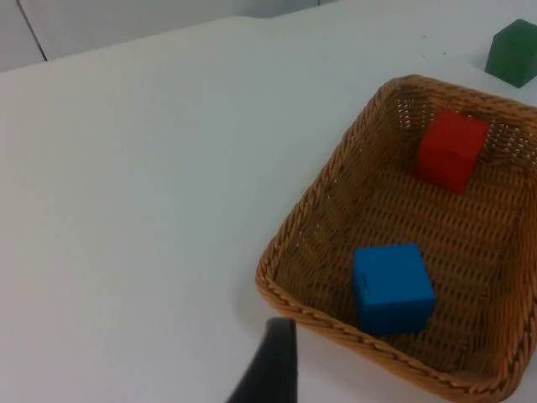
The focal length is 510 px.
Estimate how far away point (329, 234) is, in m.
0.46
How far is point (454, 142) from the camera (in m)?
0.47
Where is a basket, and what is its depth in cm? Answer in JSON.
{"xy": [476, 235], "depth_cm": 46.6}
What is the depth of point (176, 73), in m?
0.67
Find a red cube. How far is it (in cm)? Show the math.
Pixel: (451, 143)
Opposite edges: (437, 185), (462, 115)
Apparent size = √((462 − 437)² + (185 − 115)²) = 74 px
Actual size ≈ 6.8 cm
Depth = focal length × actual size ÷ apparent size = 510 × 6.8 ÷ 74 = 46.9 cm
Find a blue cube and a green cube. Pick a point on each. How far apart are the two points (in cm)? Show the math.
Blue cube: at (392, 289), depth ≈ 37.7 cm
Green cube: at (512, 62), depth ≈ 59.1 cm
Difference in the image plane ≈ 29.2 cm
Depth difference = 59.1 − 37.7 = 21.4 cm
Distance = √(difference in the image plane² + depth difference²) = √(29.2² + 21.4²) = 36.2 cm
